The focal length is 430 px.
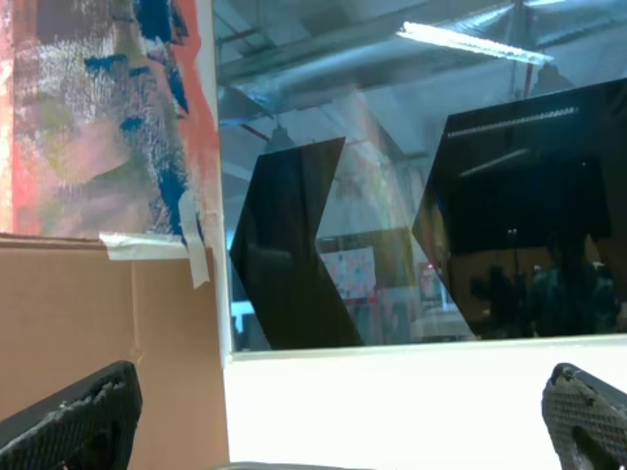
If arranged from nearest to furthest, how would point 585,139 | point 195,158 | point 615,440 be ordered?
point 615,440, point 585,139, point 195,158

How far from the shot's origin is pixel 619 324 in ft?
2.109

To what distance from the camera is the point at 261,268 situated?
0.915 m

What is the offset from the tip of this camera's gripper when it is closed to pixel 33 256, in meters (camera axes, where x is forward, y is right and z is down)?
(0.467, -0.364, -0.006)

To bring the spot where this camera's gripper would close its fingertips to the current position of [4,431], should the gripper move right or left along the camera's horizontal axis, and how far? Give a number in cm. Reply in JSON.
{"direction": "left", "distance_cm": 5.3}

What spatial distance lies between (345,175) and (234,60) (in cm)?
38.6

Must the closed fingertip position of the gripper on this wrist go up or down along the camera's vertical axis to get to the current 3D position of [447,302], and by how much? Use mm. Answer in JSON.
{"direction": "down", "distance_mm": 88}

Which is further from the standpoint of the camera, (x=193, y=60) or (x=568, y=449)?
(x=193, y=60)

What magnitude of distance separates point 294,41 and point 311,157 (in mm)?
261

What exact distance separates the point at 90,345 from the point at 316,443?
17.68 inches

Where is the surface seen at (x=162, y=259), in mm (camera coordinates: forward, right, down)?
(768, -266, 43)

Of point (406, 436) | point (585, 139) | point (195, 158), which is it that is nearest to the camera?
point (585, 139)

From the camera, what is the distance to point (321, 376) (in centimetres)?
81.9

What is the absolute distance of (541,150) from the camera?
0.703 meters

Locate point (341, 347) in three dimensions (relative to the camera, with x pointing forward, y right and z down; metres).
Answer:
(0.825, 0.056, 0.220)

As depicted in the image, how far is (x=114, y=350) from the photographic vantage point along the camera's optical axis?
652mm

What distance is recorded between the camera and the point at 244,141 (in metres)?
0.946

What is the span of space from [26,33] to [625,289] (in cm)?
96.6

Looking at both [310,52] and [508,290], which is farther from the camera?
[310,52]

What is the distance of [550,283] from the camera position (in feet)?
2.254

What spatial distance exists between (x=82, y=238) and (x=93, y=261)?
0.122 feet

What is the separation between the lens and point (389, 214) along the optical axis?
808 millimetres

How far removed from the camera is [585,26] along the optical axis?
27.13 inches

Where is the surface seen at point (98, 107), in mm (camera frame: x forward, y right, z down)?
(696, -343, -204)

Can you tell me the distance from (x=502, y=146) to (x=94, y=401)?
769 mm

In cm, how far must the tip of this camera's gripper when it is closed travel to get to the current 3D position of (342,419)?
77.0

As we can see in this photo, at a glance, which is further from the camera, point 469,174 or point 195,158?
point 195,158
